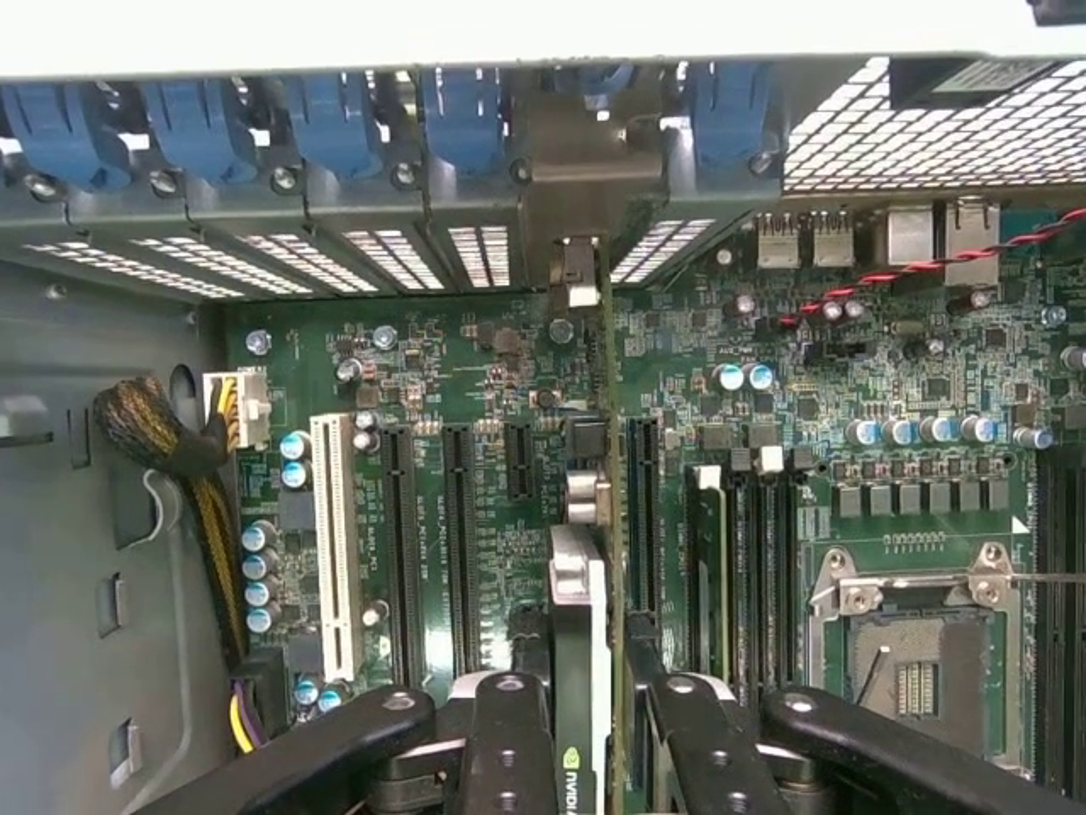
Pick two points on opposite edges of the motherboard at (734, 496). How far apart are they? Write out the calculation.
Real size ~ 28.0 cm
Edge pixels: (239, 478), (1052, 509)
Size in pixels = sqrt((1052 - 239)**2 + (509 - 478)**2) = 814 px
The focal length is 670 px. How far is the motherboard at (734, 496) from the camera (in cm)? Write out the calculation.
Depth = focal length * real size / size in pixels = 670 * 28.0 / 814 = 23.0 cm
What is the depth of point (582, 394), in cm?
22.6
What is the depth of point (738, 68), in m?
0.099
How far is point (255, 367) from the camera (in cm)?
22.1
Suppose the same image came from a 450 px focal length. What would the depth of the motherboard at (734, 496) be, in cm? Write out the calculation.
Depth = focal length * real size / size in pixels = 450 * 28.0 / 814 = 15.5 cm
